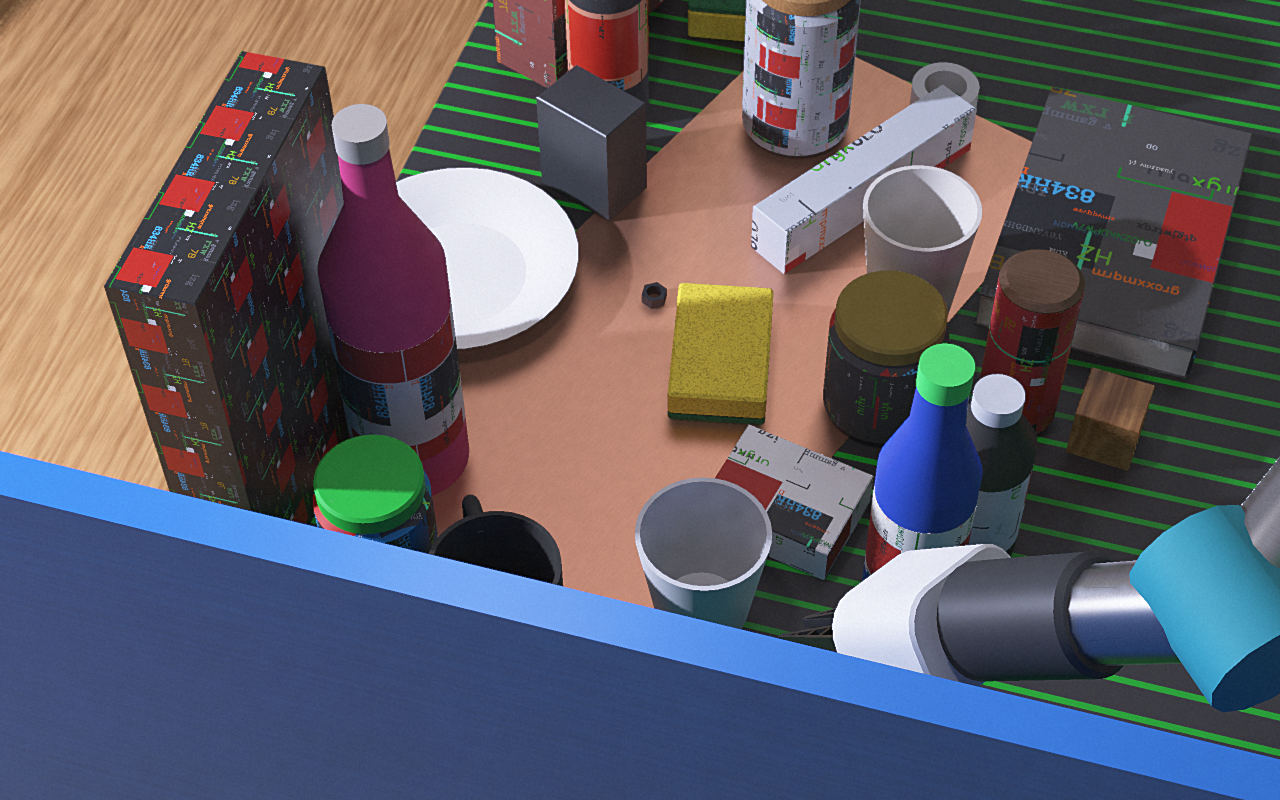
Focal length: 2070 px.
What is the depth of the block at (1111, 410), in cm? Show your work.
True size ≈ 5.7 cm
Opposite edges: (1096, 460), (1122, 376)
Apparent size = √((1122 - 1096)² + (460 - 376)²) = 88 px
Depth = focal length · true size / apparent size = 2070 · 5.7 / 88 = 134.1 cm
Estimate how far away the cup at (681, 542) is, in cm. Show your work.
True size ≈ 8.2 cm
Opposite edges: (635, 531), (764, 562)
Apparent size = √((764 - 635)² + (562 - 531)²) = 133 px
Depth = focal length · true size / apparent size = 2070 · 8.2 / 133 = 127.6 cm
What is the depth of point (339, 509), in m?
1.194
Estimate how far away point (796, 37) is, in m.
1.441
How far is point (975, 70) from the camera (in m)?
1.596
